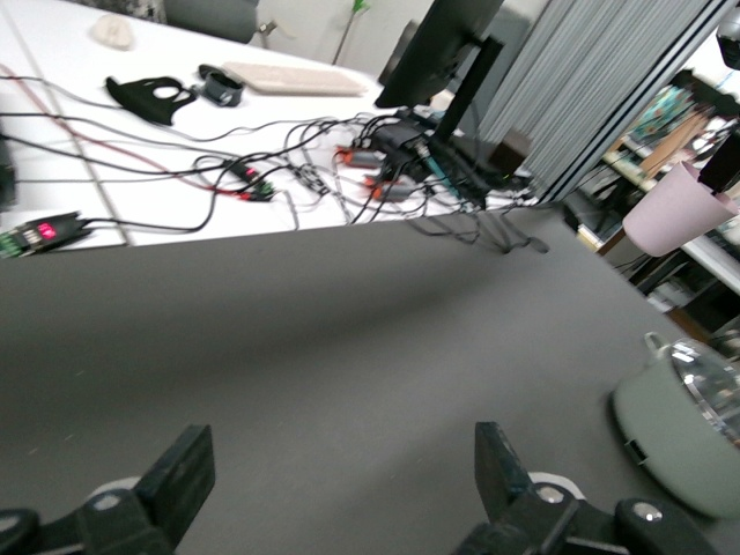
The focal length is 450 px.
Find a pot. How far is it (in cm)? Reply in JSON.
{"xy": [676, 411], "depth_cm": 62.7}
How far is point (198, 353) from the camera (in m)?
0.47
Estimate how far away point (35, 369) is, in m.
0.38
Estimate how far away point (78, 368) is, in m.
0.40
